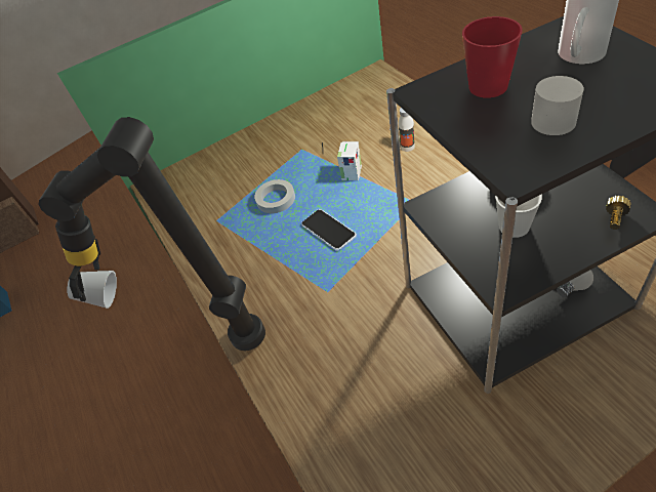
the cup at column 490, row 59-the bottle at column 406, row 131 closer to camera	The cup.
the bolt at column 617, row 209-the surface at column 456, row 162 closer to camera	The bolt at column 617, row 209.
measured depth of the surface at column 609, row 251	36.5 in.
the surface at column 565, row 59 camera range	33.8 in.
